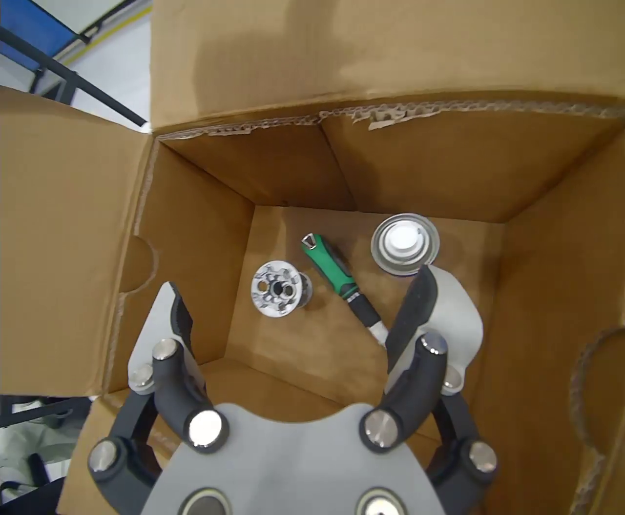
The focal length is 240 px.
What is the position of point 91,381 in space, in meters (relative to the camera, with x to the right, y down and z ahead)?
(-0.170, 0.096, 0.175)

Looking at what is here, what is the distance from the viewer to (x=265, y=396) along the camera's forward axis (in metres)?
0.246

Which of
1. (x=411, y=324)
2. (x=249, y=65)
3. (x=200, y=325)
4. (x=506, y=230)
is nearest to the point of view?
(x=411, y=324)

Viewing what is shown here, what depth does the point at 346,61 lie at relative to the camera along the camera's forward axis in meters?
0.118

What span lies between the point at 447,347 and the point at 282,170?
0.189 m

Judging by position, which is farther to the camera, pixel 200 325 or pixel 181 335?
pixel 200 325

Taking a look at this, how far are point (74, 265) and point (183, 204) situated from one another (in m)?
0.095

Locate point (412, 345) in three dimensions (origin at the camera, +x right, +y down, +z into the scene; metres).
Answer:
(0.033, 0.028, 0.076)

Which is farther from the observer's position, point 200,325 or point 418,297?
point 200,325

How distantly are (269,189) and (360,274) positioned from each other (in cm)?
14.0

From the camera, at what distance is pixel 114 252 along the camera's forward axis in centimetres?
17.8

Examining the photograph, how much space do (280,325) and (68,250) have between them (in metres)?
0.214

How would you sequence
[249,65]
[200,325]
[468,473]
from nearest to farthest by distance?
[468,473], [249,65], [200,325]

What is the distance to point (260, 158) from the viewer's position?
19.6cm

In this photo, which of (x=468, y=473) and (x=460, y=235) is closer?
(x=468, y=473)

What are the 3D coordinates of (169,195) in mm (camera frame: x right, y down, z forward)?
(-124, -55, 206)

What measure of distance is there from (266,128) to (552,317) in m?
0.211

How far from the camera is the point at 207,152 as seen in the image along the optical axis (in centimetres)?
19.8

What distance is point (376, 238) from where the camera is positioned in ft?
0.562

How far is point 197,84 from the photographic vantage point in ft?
0.515

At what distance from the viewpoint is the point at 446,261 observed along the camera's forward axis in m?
0.233

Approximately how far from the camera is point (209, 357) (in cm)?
29.3
